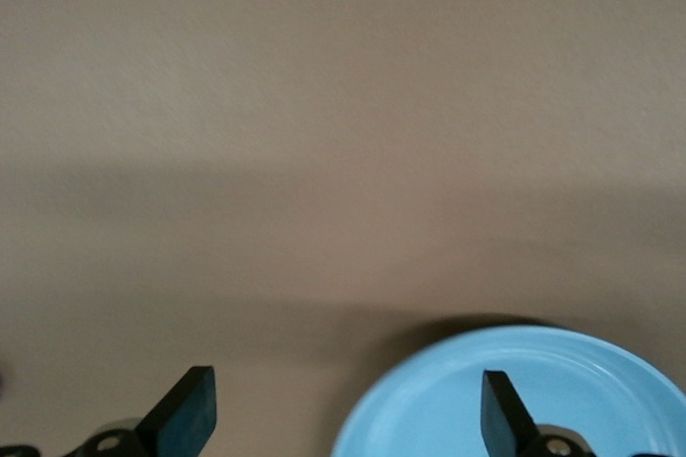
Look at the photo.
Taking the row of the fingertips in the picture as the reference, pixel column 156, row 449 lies below it.
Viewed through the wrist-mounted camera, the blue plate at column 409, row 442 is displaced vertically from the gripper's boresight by 66 millimetres down.
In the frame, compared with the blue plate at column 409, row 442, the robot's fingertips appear higher.
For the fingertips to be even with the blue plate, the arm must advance 77 millimetres.
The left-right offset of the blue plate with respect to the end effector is 28 millimetres to the right.
